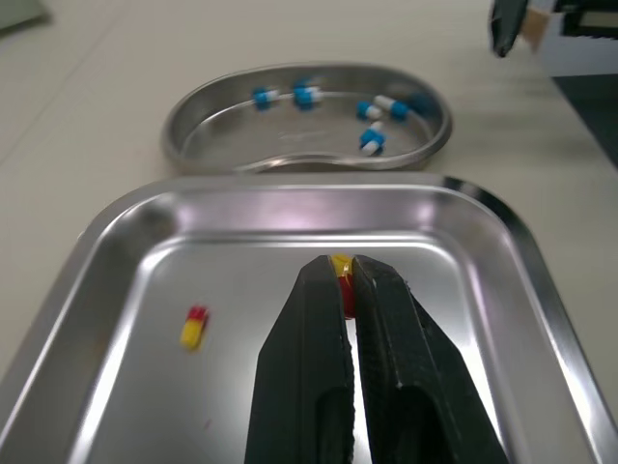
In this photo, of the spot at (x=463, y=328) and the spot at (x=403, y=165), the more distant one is the spot at (x=403, y=165).
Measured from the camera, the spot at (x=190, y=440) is 6 in away.
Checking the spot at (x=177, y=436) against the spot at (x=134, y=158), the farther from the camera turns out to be the spot at (x=134, y=158).
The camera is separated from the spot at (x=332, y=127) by 10 in.
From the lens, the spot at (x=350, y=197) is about 8 in away.
